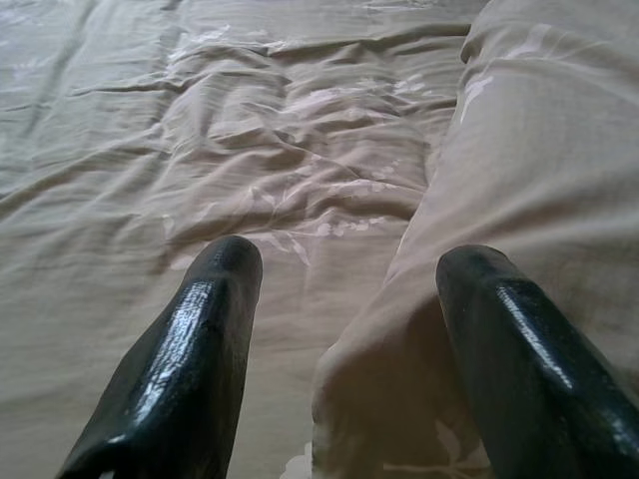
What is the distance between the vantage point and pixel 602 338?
0.170 metres

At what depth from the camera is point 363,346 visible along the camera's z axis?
20.1cm

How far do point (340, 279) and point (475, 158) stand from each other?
0.441 ft

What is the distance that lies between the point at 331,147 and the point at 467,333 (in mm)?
360

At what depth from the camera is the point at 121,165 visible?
0.408 meters

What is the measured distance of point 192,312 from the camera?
0.066m

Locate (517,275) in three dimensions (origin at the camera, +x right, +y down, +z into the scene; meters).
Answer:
(0.040, 0.007, 0.079)

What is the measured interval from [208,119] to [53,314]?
263mm

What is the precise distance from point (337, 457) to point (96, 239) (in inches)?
10.46

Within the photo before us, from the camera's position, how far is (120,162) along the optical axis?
41.0 cm

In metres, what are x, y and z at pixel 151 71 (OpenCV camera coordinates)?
(-0.224, -0.224, 0.531)

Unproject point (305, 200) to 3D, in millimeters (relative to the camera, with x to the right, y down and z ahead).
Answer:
(-13, -36, 374)

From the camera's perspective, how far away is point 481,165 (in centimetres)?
26.6

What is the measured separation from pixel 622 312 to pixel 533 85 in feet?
0.730

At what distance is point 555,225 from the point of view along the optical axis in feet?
0.671

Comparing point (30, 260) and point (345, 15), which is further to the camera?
point (345, 15)

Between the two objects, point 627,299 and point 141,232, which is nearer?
point 627,299

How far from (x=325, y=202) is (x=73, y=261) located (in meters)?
0.220

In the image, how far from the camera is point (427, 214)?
27.0cm

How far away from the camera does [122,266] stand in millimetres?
325

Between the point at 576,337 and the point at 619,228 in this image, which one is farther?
the point at 619,228

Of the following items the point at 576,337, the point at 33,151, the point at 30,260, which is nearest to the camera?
the point at 576,337

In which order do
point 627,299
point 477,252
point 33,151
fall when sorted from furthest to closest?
point 33,151 > point 627,299 > point 477,252
